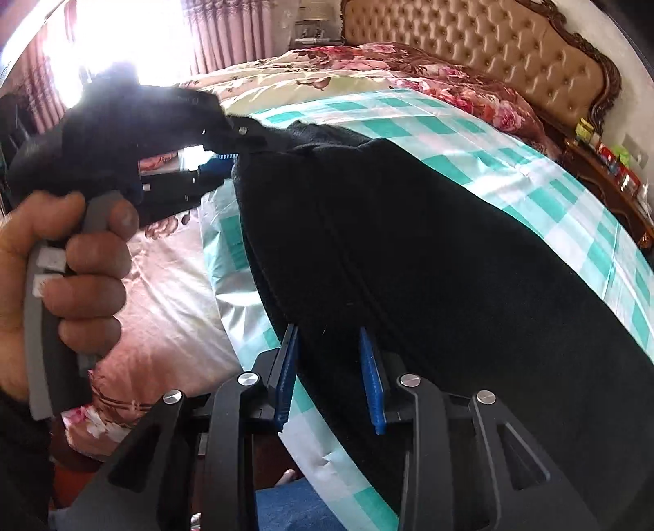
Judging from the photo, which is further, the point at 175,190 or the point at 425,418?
the point at 175,190

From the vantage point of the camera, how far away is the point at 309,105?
381 mm

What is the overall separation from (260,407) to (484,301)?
0.143 meters

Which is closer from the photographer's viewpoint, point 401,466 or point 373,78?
point 401,466

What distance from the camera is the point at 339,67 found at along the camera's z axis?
2.854 feet

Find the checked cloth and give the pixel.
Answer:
(551, 184)

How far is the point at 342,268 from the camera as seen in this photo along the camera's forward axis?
0.147 metres

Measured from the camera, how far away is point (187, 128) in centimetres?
11.1

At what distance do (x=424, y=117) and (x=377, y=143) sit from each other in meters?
0.261

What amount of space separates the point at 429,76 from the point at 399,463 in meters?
1.280

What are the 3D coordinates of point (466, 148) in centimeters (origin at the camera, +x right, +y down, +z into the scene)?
(21.1, -18.7, 31.0)

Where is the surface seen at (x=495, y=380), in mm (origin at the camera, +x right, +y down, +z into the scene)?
(96, 63, 111)

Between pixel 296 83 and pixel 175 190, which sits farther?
pixel 296 83

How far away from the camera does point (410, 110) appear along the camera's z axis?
384 mm

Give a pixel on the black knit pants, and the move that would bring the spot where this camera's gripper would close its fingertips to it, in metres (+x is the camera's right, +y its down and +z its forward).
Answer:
(429, 253), offset (0.067, -0.048, 0.029)

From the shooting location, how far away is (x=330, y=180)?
170mm

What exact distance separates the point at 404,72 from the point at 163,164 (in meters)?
0.952

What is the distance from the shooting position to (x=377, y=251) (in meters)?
0.156

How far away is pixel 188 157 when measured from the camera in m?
0.286
